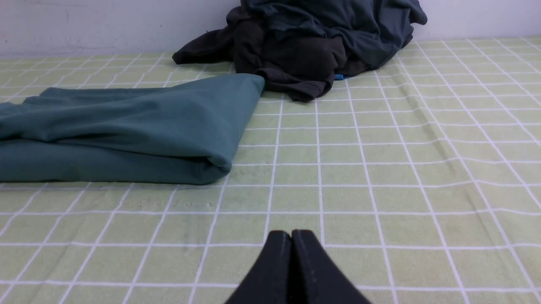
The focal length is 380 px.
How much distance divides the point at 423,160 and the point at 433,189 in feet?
0.16

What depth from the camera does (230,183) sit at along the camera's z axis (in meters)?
0.39

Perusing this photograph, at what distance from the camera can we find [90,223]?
0.35 m

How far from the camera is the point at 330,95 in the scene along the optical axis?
55.4 centimetres

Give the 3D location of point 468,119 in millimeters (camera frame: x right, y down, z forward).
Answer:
(235, -49, 475)

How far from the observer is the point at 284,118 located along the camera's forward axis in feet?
1.65

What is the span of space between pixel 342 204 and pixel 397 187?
0.198 ft

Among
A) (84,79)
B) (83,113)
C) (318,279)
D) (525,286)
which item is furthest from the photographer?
(84,79)

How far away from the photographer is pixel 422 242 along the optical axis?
1.027ft

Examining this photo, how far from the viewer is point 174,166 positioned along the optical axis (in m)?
0.39

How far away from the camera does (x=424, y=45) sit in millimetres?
708

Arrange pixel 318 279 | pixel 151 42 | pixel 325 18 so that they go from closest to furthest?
pixel 318 279
pixel 325 18
pixel 151 42

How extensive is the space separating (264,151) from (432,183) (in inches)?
7.11

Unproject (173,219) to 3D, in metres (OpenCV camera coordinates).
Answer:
(-0.096, 0.056, 0.351)

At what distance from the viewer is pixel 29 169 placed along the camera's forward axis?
1.300 ft

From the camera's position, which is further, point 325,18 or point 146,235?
point 325,18

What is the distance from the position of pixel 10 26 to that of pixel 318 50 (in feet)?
2.08

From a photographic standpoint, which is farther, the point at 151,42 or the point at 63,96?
the point at 151,42

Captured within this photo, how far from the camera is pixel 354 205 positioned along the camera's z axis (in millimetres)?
354

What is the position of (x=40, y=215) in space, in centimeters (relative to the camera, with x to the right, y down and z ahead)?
(-22.7, 5.4, 36.8)

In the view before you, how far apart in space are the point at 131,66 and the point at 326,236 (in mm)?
545

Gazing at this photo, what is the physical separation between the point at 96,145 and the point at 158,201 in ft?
0.31

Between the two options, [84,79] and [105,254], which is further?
[84,79]
